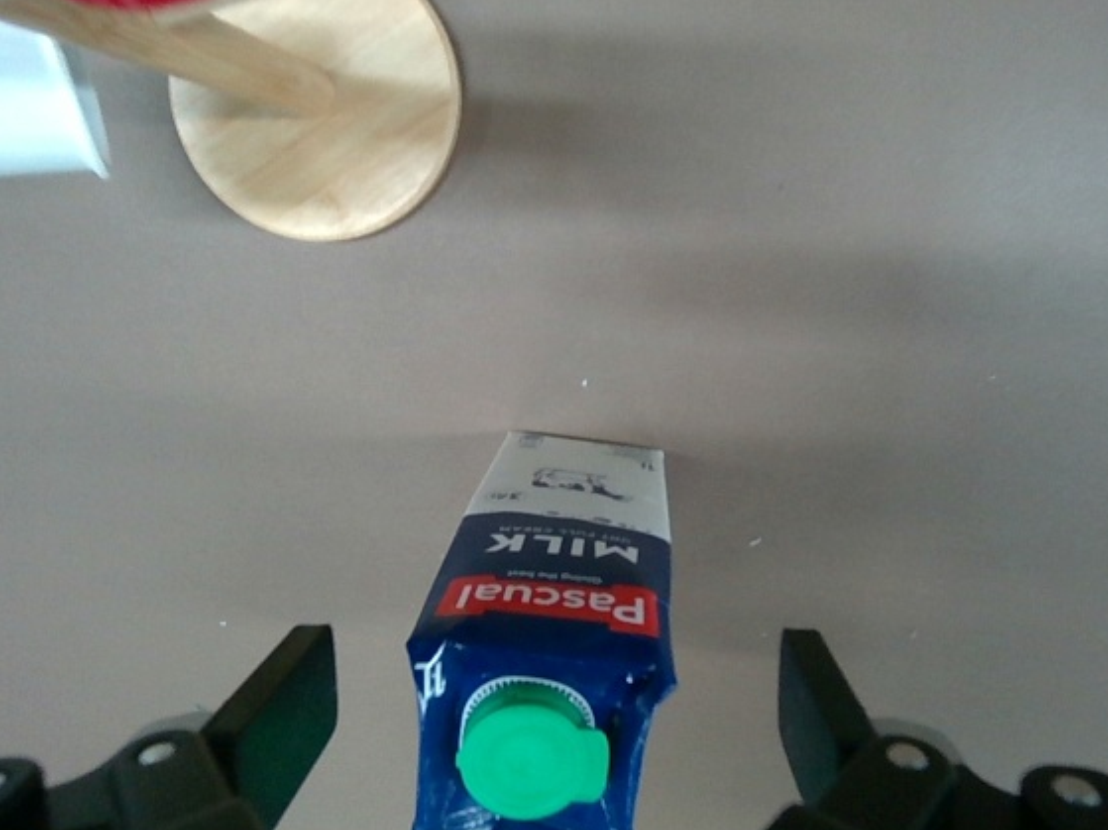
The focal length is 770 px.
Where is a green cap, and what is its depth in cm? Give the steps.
Pixel: (530, 757)
Endpoints: (460, 751), (609, 751)
Size in the image = 609 - 460 = 149 px
True size ≈ 3.5 cm
Distance from the camera = focal length * true size / size in the image = 770 * 3.5 / 149 = 18.1 cm
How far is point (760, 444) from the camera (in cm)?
36.7
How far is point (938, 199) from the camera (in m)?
0.341
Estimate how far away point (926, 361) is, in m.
0.357
